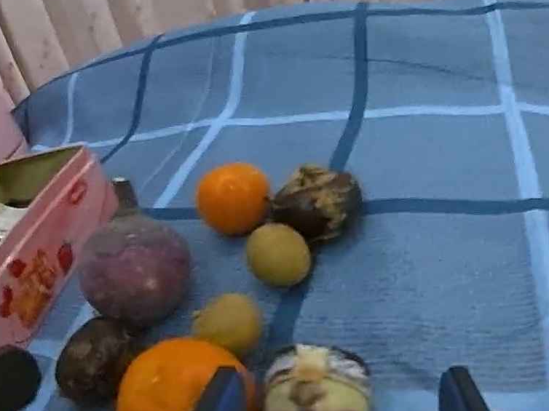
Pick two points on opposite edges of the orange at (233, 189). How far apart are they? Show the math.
Physical span ≈ 3.6 cm
Edges: (233, 162), (233, 235)
Span in the image = 235 - 162 = 73 px
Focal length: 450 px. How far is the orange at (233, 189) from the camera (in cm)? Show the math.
Depth = focal length · physical span / span in the image = 450 · 3.6 / 73 = 22.2 cm
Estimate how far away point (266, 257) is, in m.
0.181
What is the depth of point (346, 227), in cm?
19.8
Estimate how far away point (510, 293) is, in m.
0.164
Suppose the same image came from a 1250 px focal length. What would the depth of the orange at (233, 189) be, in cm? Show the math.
Depth = focal length · physical span / span in the image = 1250 · 3.6 / 73 = 61.6 cm
